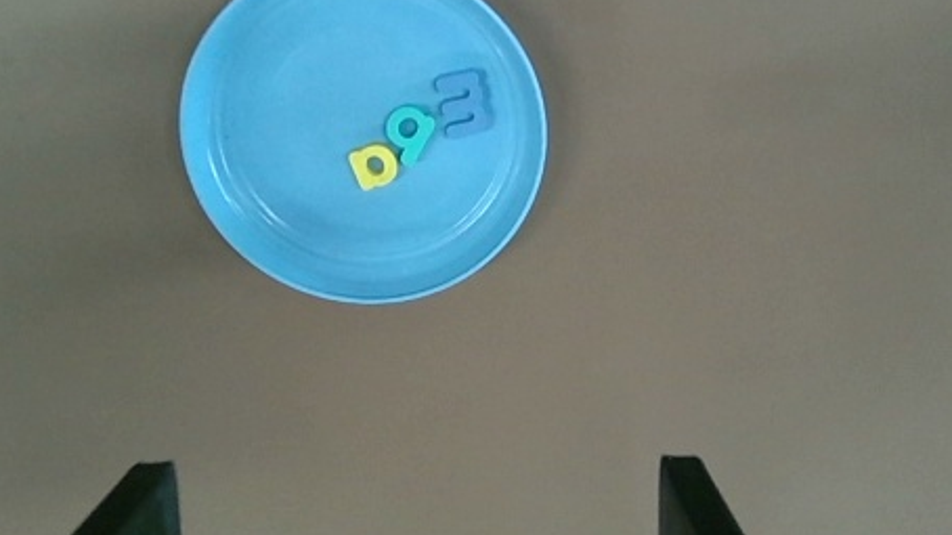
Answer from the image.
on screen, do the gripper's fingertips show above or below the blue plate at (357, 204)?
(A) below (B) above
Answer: (A)
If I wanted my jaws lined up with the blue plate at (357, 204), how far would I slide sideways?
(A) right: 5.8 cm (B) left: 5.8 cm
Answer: (B)
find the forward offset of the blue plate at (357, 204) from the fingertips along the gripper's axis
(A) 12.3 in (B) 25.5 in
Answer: (A)
